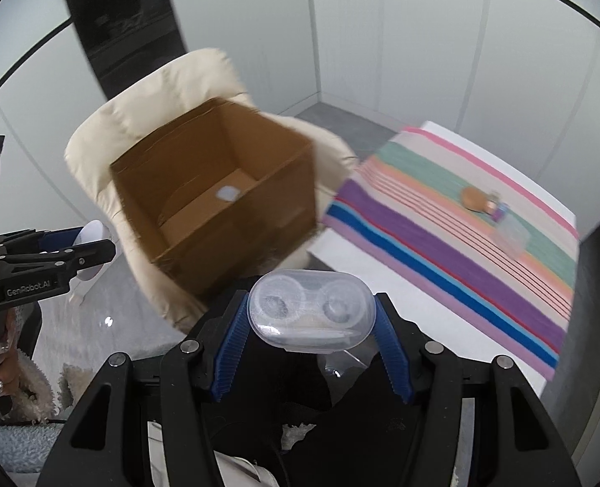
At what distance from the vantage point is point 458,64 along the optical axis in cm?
72.6

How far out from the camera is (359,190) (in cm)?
50.0

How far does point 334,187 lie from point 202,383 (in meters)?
0.528

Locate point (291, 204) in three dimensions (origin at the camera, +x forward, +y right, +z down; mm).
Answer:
(399, -13, -60)

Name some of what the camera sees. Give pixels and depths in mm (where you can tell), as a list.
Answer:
- brown oval case [475,197]: 455 mm
- clear container [512,234]
- striped cloth [466,226]: 441 mm

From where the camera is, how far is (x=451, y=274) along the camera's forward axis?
399 mm

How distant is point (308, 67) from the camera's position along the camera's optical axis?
1271mm

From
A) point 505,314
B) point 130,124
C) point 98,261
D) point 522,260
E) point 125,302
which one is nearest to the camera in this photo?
point 98,261

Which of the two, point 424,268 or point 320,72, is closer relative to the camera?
point 424,268

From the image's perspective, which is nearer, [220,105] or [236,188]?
[220,105]

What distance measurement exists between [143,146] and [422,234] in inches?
22.82

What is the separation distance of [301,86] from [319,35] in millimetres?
345

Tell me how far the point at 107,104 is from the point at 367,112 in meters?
1.324

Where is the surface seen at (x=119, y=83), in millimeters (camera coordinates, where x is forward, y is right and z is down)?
(636, -685, -581)

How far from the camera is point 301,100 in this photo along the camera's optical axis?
1410mm

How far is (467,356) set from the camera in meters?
0.324

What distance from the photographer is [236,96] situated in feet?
1.952

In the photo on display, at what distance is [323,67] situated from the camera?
1.282m
